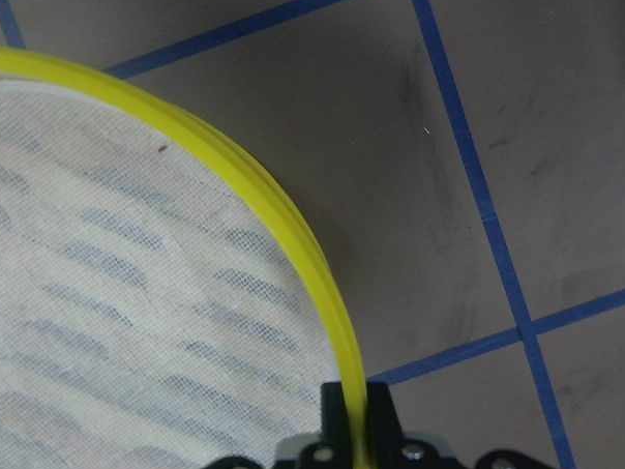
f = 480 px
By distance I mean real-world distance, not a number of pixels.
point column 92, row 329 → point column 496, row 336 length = 24 cm.
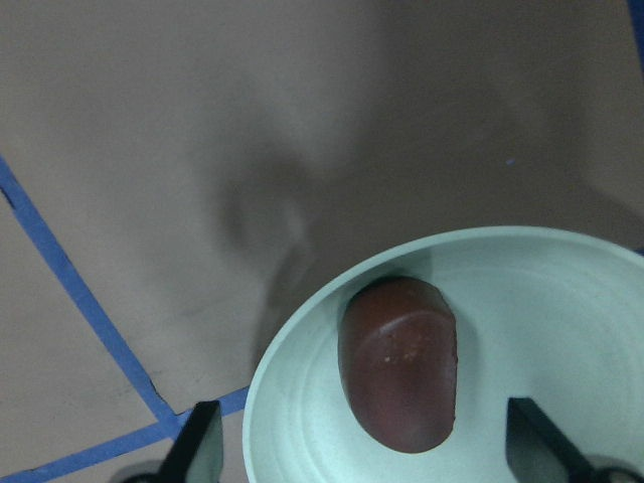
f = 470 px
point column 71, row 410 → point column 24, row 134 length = 13 cm.
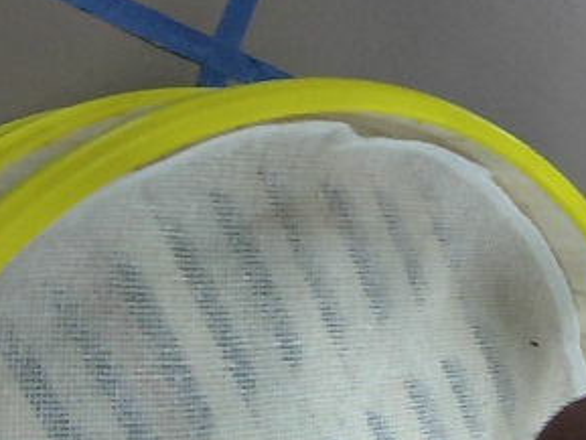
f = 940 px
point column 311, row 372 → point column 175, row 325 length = 4 cm.
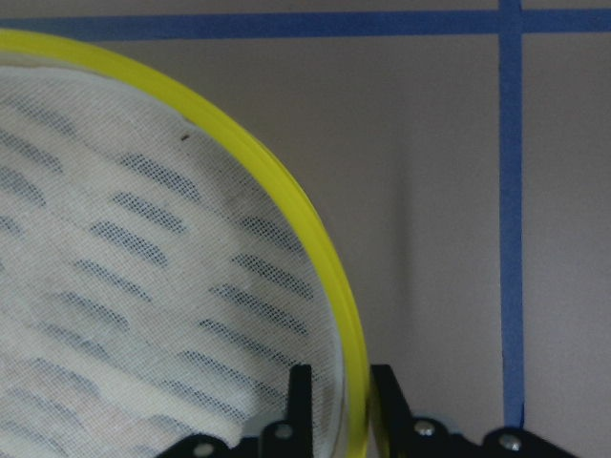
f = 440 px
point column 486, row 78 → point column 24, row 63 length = 18 cm.
